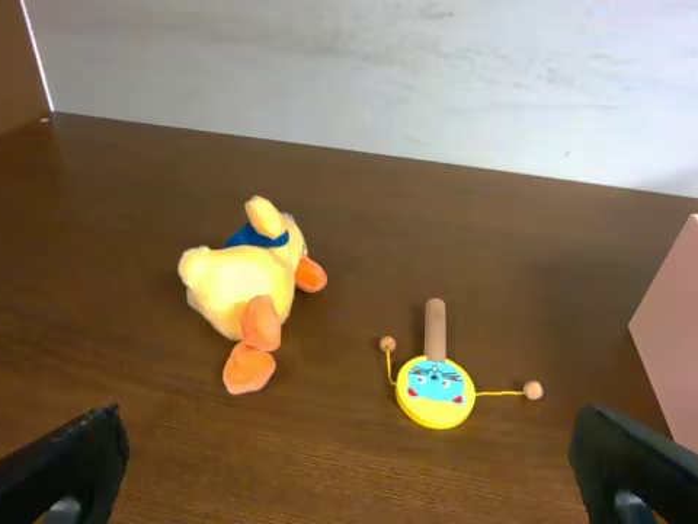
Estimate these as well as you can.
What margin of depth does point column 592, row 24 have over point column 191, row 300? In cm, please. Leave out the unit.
17.1
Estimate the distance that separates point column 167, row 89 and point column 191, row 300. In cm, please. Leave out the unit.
41.2
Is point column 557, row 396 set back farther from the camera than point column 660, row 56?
no
